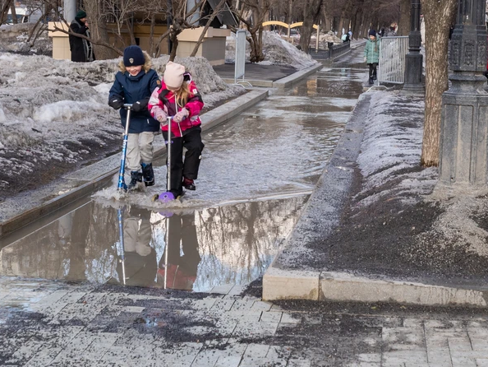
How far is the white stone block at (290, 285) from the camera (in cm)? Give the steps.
Opposite edges: (262, 283), (319, 284)
Actual size ≈ 37.9 cm
Apparent size = √((319 − 262)² + (284 − 283)²) = 57 px
Focal length ≈ 850 px
Distance = focal length × actual size ÷ apparent size = 850 × 37.9 ÷ 57 = 565.2 cm
